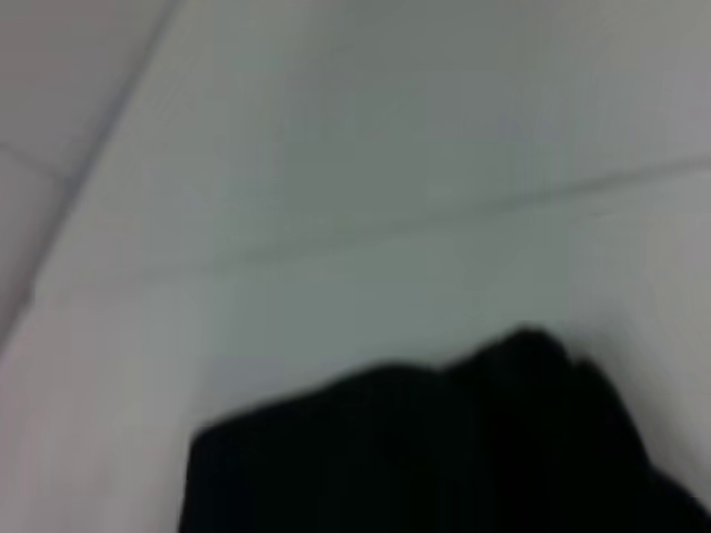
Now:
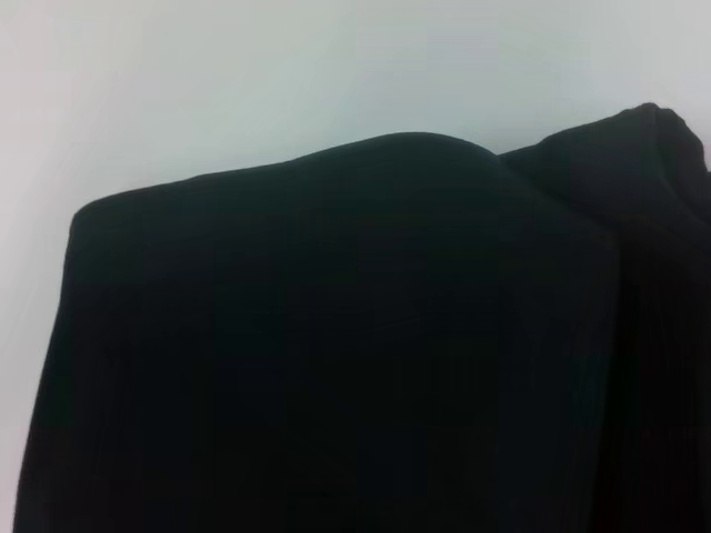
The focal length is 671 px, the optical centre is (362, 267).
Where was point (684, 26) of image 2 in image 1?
[569, 281]
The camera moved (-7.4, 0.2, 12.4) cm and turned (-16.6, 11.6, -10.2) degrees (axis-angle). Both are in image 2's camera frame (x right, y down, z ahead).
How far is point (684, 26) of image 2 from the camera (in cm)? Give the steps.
Same point in image 1: (569, 281)
Lens distortion: small
With the camera's turn undone = (569, 281) rotated by (16.6, -11.6, 10.2) degrees = (442, 111)
Disparity in x = 442 - 684 = -242 px
Pixels from centre = 442 - 362 = 80 px
Depth = (focal length * move right - pixels from centre * move ahead) / disparity = (671 * (-7.4) - 80 * 12.4) / (-242) = (-4965.4 - 992) / (-242) = -5957.4 / (-242) = 24.6 cm
